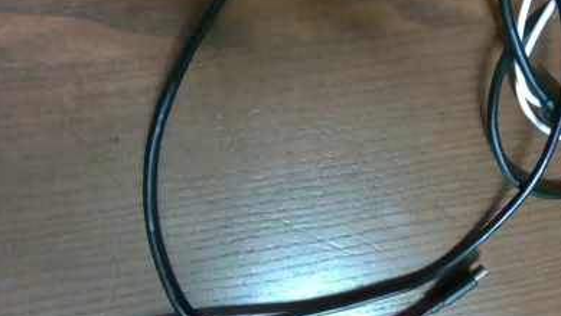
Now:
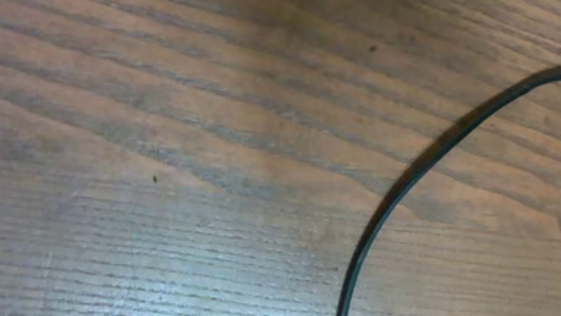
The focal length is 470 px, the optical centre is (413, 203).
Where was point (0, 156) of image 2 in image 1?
out of view
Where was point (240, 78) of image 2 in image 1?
out of view
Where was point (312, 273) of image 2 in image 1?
[88, 152]
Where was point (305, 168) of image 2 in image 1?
[11, 20]
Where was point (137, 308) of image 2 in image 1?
out of view
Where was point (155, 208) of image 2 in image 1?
out of view
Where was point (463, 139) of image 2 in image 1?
out of view
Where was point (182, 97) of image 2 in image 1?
out of view
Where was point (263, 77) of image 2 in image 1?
out of view
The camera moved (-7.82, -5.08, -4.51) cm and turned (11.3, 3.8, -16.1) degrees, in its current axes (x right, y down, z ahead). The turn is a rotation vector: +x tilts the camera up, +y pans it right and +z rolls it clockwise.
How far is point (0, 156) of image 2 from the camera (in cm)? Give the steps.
Match in image 1: out of view, so can't triangulate
Estimated depth ≈ 16.9 cm
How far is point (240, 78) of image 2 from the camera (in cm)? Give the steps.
Match in image 1: out of view, so can't triangulate
Estimated depth ≈ 18.9 cm
